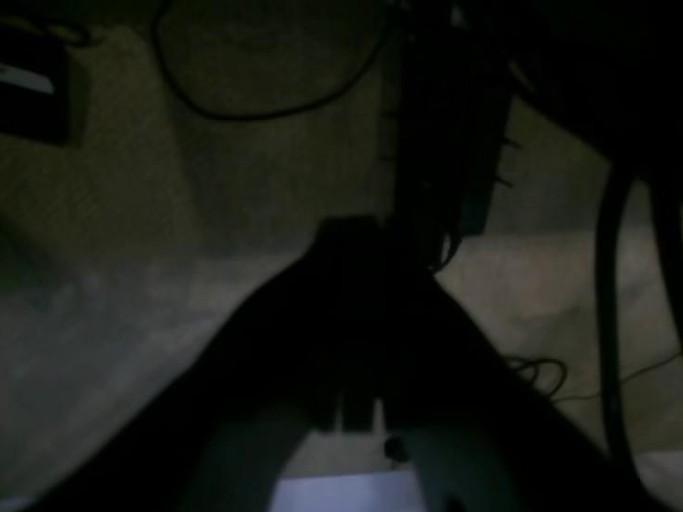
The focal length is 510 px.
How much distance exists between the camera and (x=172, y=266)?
0.596 m

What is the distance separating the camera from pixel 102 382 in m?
0.732

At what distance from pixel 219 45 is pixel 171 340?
1.288ft

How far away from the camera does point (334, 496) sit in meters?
0.955

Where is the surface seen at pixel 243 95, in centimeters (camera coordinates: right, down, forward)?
(-8.9, -14.7, 47.7)

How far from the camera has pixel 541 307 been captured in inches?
28.73

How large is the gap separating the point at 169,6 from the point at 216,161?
0.460 ft

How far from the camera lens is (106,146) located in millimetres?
502

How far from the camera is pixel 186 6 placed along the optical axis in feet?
1.412

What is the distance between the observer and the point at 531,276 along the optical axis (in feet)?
2.271

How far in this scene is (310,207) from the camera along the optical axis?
547mm

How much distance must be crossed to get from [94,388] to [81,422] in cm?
9.8

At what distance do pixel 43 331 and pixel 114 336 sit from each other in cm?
9.1

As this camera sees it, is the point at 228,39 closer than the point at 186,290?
Yes

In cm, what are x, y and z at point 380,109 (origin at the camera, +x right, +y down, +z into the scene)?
(3.6, -13.5, 47.8)

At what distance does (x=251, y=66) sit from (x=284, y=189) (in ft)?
0.411

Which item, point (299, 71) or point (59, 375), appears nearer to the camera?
point (299, 71)

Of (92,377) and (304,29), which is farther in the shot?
(92,377)

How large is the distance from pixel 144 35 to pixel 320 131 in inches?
6.66

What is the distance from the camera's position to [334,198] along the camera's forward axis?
541 millimetres

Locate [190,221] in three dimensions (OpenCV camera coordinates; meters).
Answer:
(-0.163, -0.037, 0.557)
